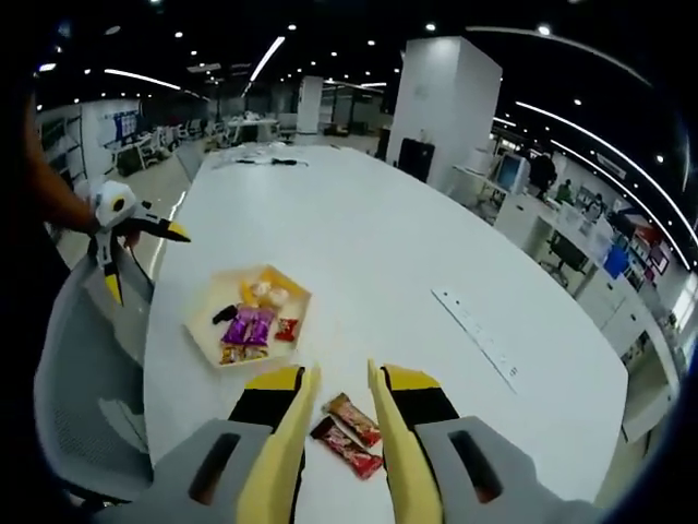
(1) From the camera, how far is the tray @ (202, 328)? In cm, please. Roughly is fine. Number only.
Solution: 32
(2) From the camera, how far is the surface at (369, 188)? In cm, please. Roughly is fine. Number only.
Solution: 97
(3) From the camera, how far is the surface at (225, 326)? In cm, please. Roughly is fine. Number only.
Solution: 33
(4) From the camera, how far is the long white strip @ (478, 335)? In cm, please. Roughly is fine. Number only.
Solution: 39
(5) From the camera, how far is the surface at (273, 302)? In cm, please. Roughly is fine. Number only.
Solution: 37
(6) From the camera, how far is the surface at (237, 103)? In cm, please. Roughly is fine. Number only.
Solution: 467
